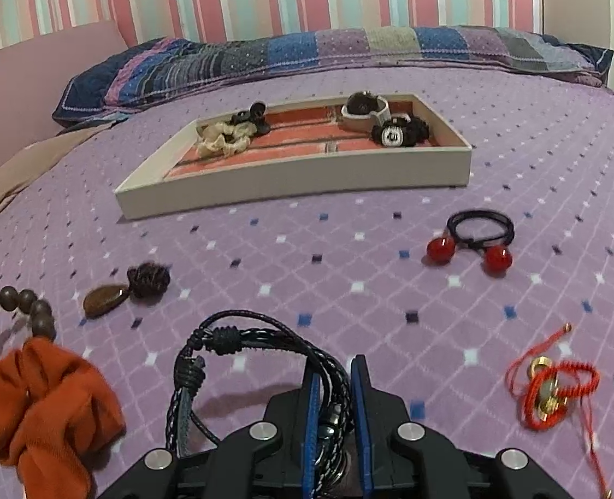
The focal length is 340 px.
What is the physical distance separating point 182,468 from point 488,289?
6.57 inches

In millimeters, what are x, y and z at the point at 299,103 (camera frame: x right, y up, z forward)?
(-13, 214, 461)

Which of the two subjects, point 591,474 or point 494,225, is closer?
point 591,474

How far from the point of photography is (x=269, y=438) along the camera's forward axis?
0.07 m

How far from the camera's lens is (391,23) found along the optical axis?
1368 mm

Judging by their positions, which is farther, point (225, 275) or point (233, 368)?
point (225, 275)

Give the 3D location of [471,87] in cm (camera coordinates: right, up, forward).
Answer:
(34.0, 35.6, 60.3)

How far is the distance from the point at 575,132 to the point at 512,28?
143.8cm

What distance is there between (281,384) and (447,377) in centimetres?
7.3

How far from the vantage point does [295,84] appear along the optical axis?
2.648 ft

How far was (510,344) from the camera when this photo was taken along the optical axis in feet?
0.44

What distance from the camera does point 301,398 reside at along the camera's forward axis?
8.7 cm

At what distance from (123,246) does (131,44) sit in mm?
1933

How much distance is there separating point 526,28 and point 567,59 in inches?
23.24

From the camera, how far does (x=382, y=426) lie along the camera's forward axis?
73 millimetres

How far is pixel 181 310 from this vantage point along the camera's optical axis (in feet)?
0.62

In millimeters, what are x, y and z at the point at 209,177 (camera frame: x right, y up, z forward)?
(-84, 63, 279)

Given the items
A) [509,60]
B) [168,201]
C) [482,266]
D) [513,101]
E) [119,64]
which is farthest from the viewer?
[119,64]

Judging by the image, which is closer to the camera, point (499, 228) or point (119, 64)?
point (499, 228)

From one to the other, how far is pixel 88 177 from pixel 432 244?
1.895 feet

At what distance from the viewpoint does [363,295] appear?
0.18m

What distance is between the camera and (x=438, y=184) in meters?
0.27

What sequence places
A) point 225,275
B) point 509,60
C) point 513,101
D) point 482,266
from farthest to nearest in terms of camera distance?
point 509,60
point 513,101
point 225,275
point 482,266
